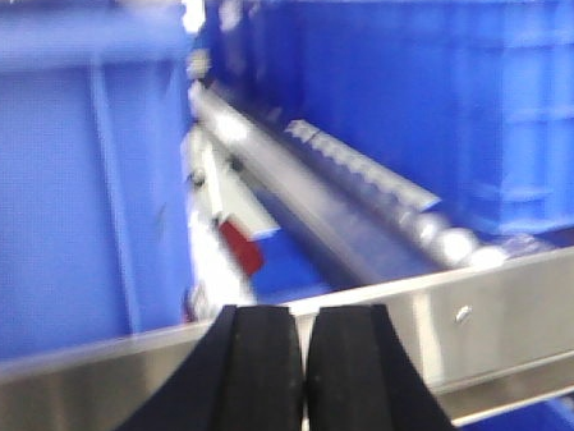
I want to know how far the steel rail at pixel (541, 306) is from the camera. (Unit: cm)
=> 38.8
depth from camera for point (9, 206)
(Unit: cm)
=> 27.9
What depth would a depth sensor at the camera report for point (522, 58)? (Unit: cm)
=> 39.1
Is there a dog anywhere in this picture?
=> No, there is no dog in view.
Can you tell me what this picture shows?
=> It is a blurry close-up of black gripper fingers in front of a silvery metal bar, with large blue plastic-looking containers and a metallic roller-like bar behind it.
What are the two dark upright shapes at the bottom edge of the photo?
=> They look like the black fingers of the gripper.
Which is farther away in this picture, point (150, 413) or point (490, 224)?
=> point (490, 224)
